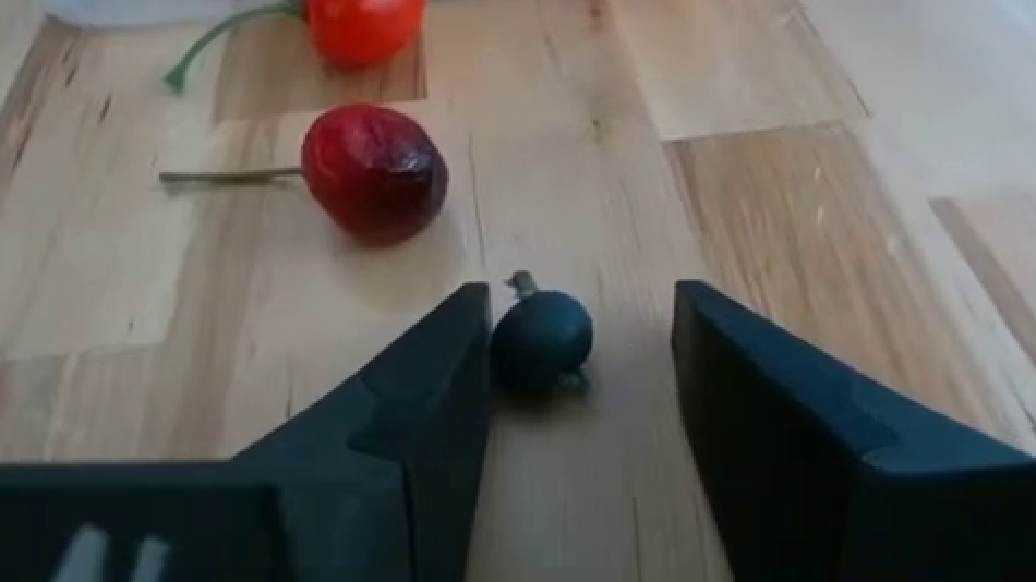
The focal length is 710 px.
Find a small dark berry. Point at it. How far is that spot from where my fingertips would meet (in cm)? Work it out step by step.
Where the fingertips would meet: pixel (587, 317), depth: about 10.9 cm
Small dark berry: pixel (541, 341), depth: about 10.4 cm
Ahead = object depth - fingertip depth = 10.4 - 10.9 = -0.5 cm
Right of the fingertips: about -0.7 cm
Down from the fingertips: about 0.3 cm
Straight-line distance = sqrt(ahead^2 + right^2 + down^2) = sqrt((-0.5)^2 + (-0.7)^2 + 0.3^2) = 0.9 cm
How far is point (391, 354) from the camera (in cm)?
8.1
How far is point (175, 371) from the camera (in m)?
0.118
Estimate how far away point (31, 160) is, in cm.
14.7
